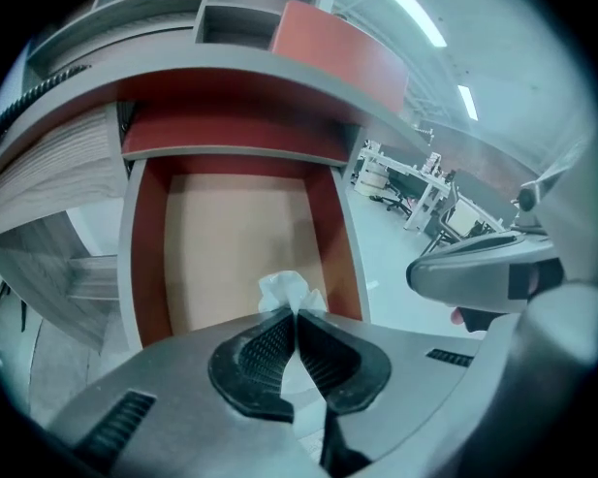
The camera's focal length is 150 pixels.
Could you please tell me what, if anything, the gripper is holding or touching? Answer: The gripper is holding a crumpled piece of thin white material that looks like a tissue.
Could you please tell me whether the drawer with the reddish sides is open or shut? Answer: The drawer with the reddish sides is open.
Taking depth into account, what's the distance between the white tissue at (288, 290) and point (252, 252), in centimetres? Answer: 7.0
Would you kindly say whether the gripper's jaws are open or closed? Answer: The gripper's jaws are closed, with their tips pinched together.
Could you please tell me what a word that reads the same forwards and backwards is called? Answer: A word that reads the same forwards and backwards is called a palindrome.
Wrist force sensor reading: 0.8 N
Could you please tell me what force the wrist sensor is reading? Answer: The wrist force sensor is reading 0.8 N.
